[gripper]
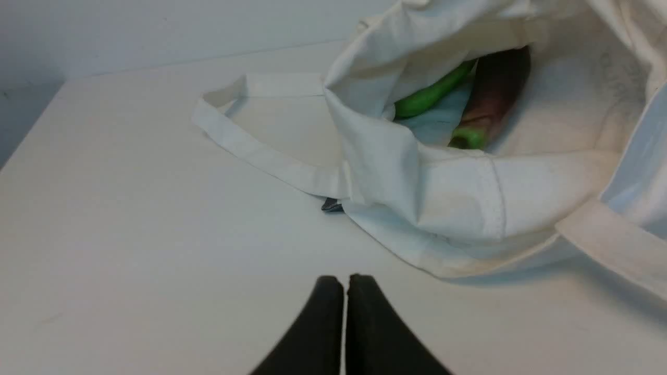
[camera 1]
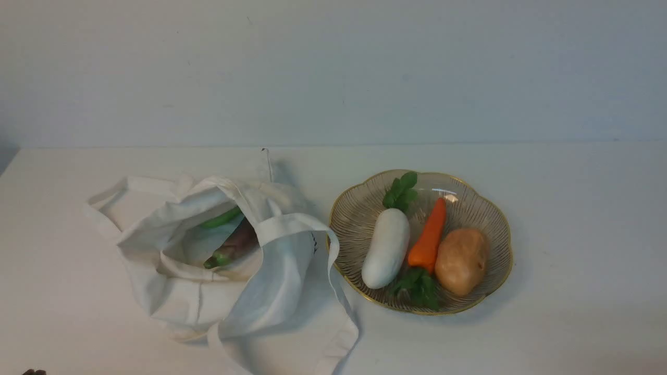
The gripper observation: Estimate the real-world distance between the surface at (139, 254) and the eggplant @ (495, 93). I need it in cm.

27.0 cm

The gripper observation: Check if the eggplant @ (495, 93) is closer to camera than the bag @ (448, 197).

no

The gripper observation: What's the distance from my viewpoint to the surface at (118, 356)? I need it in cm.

25.9 cm

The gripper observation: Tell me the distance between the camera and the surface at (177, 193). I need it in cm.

35.9 cm

